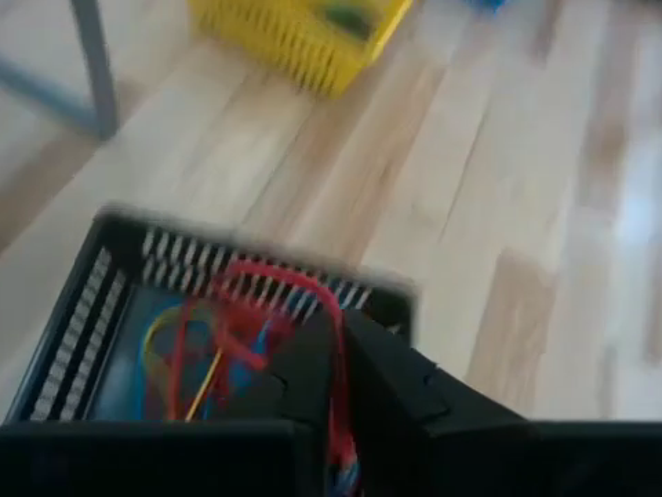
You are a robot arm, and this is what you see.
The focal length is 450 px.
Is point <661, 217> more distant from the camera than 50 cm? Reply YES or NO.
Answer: NO.
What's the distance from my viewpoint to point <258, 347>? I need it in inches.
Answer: 8.8 in.
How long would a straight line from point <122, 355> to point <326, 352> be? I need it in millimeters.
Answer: 176 mm.
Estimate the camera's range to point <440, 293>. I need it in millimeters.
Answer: 297 mm.
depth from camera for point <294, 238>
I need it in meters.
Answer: 0.281 m.
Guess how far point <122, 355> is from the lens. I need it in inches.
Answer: 8.6 in.
